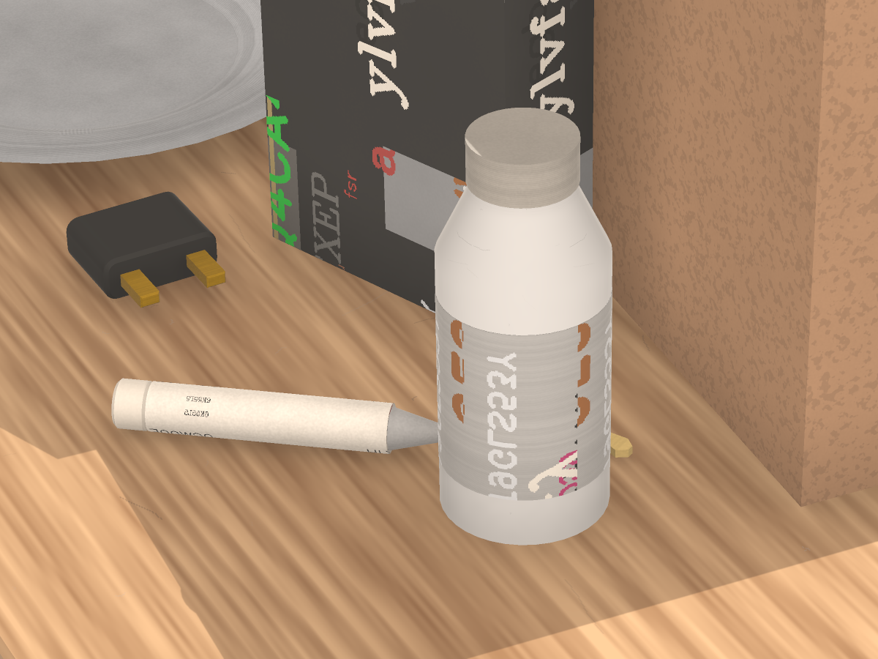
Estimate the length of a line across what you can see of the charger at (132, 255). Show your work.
True span ≈ 4.0 cm
Edge pixels: (84, 269), (211, 233)
Span in the image = sqrt((211 - 84)^2 + (269 - 233)^2) = 132 px
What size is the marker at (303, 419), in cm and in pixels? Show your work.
True span ≈ 9.4 cm
Edge pixels: (112, 402), (437, 432)
Span in the image = sqrt((437 - 112)^2 + (432 - 402)^2) = 326 px
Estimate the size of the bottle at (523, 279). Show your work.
True span ≈ 12.1 cm
Edge pixels: (523, 108), (523, 544)
Span in the image = 544 - 108 = 436 px
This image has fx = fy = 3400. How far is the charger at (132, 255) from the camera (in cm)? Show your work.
Depth = focal length * true span / span in the image = 3400 * 4.0 / 132 = 103.0 cm
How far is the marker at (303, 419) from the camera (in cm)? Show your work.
Depth = focal length * true span / span in the image = 3400 * 9.4 / 326 = 98.0 cm
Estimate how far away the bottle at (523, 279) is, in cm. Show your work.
Depth = focal length * true span / span in the image = 3400 * 12.1 / 436 = 94.4 cm
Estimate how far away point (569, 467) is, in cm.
91.5
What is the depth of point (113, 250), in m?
1.030
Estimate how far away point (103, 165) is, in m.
1.101
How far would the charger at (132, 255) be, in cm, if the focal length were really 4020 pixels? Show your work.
Depth = focal length * true span / span in the image = 4020 * 4.0 / 132 = 121.8 cm
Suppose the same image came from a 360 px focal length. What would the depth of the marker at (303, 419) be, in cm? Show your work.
Depth = focal length * true span / span in the image = 360 * 9.4 / 326 = 10.4 cm
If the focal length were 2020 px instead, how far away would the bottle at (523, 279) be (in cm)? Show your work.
Depth = focal length * true span / span in the image = 2020 * 12.1 / 436 = 56.1 cm
